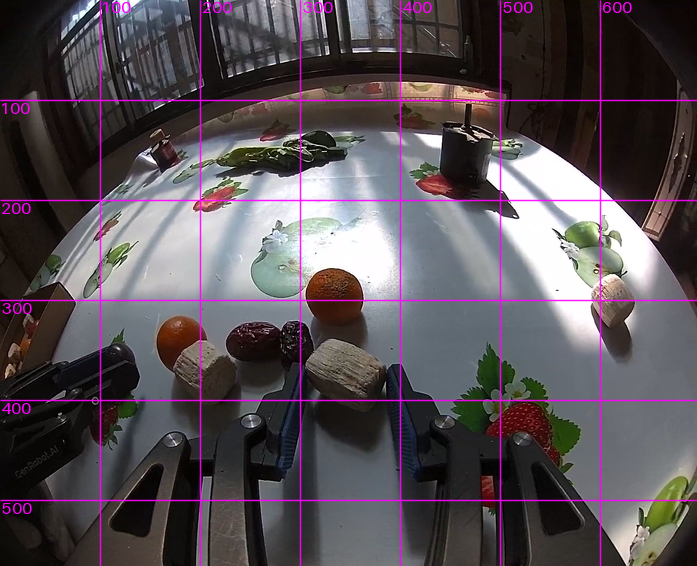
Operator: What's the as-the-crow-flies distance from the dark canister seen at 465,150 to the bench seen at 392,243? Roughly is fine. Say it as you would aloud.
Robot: fifteen centimetres
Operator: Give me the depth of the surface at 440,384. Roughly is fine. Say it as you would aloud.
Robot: twelve centimetres
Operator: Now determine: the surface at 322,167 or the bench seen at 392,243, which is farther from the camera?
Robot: the surface at 322,167
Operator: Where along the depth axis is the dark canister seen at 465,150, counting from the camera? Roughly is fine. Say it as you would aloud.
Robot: twenty-two centimetres
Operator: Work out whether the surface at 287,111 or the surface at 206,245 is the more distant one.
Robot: the surface at 287,111
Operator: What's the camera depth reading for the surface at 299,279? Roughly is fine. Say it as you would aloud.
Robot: eighteen centimetres
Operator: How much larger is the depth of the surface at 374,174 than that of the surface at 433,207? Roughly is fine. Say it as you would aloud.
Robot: five centimetres
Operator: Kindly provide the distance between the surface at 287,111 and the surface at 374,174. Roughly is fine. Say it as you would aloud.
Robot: thirty-four centimetres
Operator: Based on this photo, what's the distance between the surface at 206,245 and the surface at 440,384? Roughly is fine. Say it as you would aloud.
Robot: twenty-two centimetres
